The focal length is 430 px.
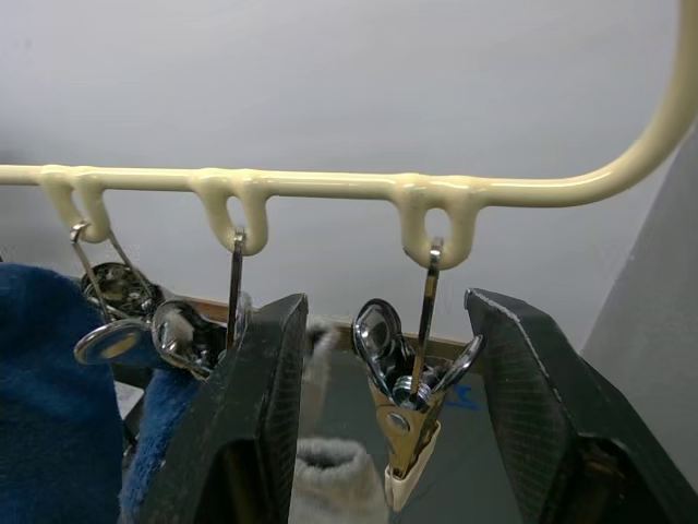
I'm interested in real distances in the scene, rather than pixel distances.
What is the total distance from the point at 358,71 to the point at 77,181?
63.9cm

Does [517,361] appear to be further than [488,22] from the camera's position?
No

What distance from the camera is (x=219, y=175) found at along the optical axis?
11.2 cm

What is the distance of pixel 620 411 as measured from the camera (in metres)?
0.062

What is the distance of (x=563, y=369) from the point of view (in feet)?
0.222

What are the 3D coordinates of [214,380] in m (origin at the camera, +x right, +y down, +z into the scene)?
(-0.022, 0.020, 0.069)

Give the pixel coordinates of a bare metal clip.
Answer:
(413, 399)

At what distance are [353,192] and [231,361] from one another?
5.5 centimetres

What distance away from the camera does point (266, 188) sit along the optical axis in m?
0.106

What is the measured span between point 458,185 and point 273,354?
0.056 m

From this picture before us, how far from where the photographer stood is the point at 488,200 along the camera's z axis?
3.90 inches

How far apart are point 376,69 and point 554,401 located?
2.286 feet

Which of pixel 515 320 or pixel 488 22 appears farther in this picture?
pixel 488 22

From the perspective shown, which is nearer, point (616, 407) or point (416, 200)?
point (616, 407)

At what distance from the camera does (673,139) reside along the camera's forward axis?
0.089m

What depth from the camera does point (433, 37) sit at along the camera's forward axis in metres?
0.637

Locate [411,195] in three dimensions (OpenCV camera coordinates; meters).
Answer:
(0.015, -0.014, 0.102)

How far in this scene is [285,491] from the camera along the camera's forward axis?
7.4cm
